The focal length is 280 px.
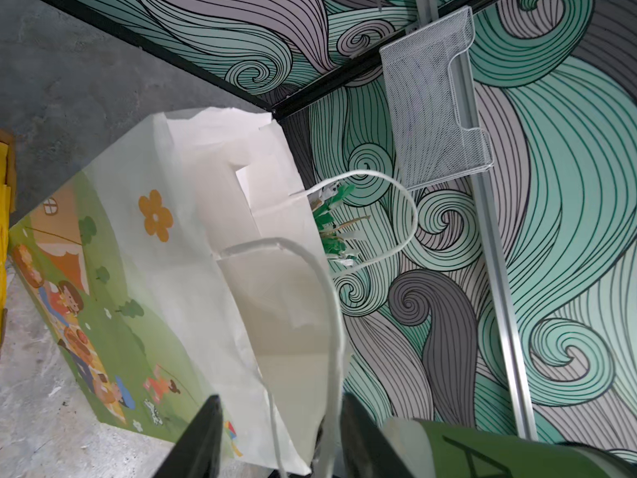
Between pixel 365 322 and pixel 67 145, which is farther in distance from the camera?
pixel 365 322

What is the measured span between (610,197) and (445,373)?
0.435 m

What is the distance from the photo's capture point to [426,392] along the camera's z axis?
70.2 centimetres

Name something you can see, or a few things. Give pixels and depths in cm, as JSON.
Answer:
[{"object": "white paper bag", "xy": [192, 249], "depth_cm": 13.3}]

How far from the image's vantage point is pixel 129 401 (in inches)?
9.05

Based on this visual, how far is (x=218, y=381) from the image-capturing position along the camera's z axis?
15.9cm

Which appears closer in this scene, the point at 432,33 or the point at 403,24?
the point at 432,33

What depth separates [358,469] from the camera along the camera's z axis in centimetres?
7.7

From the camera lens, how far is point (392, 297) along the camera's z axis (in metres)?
0.718

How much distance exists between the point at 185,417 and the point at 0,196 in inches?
9.80

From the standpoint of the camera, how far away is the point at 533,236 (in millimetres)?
593

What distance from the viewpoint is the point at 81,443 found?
25.6 centimetres

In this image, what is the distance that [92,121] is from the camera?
1.069ft

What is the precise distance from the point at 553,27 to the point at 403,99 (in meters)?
0.262

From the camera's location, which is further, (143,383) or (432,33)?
(432,33)

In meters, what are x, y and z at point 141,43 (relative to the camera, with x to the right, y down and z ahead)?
(-0.294, -0.304, 0.431)

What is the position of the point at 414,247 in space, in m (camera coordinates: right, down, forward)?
(0.220, 0.020, 0.687)

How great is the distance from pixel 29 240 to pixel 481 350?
77.4 centimetres
